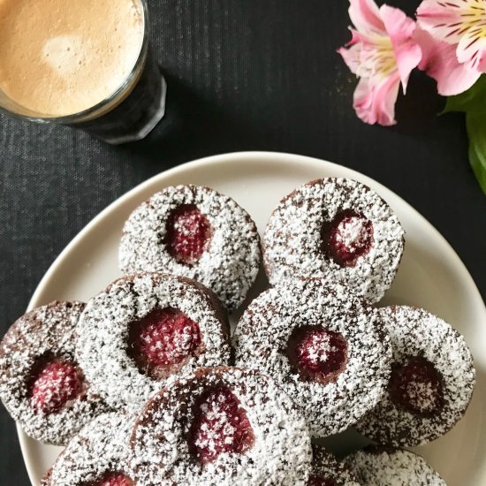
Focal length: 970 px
What would you say the width of the raspberry located at (220, 426) is?
Answer:
Around 1.9 centimeters across.
The chocolate raspberry tart located at (317, 351): how wide?
Answer:
About 5.6 centimeters.
What's the depth of the raspberry located at (220, 426) in this frame?
Answer:
I'd estimate 32.0 centimeters.
Depth to the chocolate raspberry tart located at (317, 351), please.
Answer:
Its depth is about 34.2 centimeters.
Depth reading at the flower petal located at (401, 41)?
Answer:
I'd say 36.3 centimeters.
